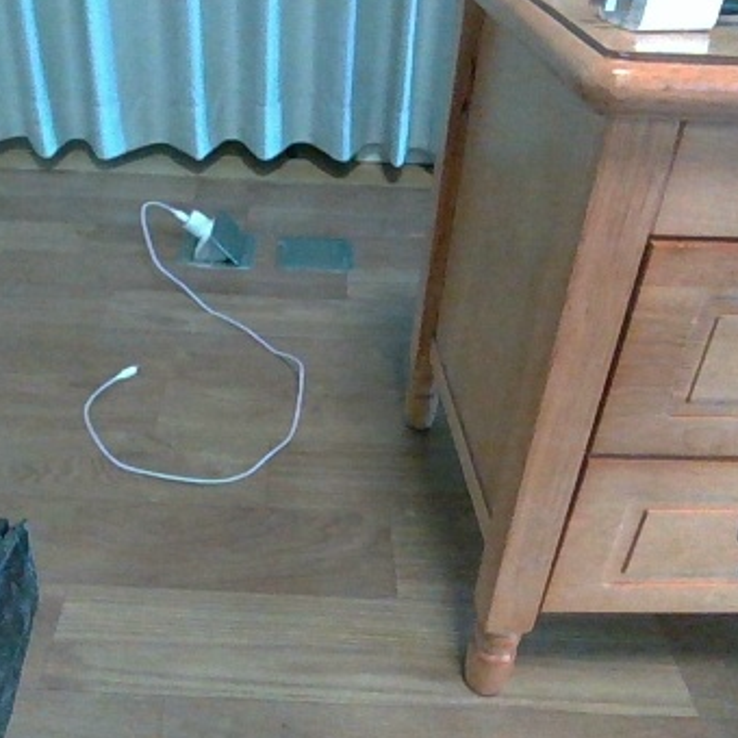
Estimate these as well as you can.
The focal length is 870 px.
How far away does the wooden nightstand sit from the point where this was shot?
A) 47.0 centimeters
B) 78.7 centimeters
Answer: A
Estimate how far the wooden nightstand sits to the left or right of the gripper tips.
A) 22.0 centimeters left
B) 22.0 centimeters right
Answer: B
